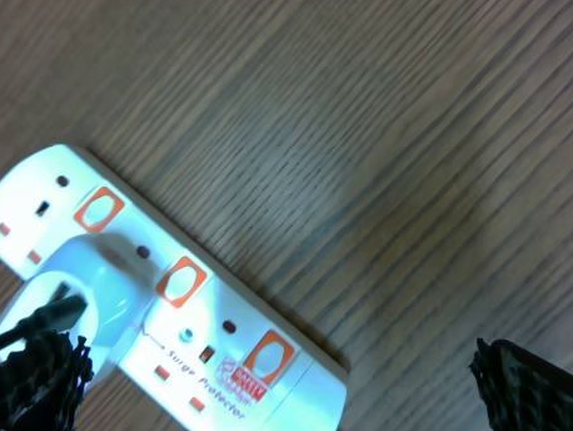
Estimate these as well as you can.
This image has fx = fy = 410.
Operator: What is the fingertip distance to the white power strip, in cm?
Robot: 10.8 cm
